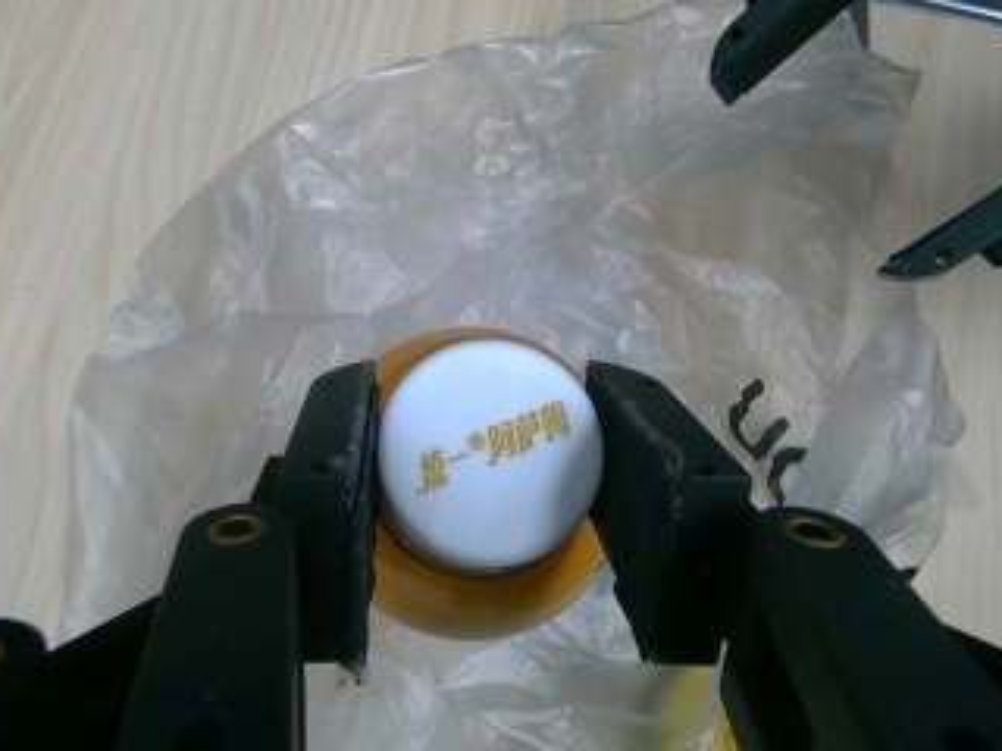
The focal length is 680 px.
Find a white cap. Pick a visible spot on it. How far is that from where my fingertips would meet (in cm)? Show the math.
Where the fingertips would meet: pixel (484, 414), depth ≈ 11.2 cm
White cap: pixel (490, 452), depth ≈ 9.1 cm
Forward = object depth - fingertip depth = 9.1 - 11.2 = -2.1 cm
Right of the fingertips ≈ -0.1 cm
Down from the fingertips ≈ 0.4 cm
Straight-line distance = √(forward² + right² + down²) = √((-2.1)² + (-0.1)² + 0.4²) = 2.1 cm
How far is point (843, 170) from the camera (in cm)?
27.1
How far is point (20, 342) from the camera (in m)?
0.26
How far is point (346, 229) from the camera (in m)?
0.22
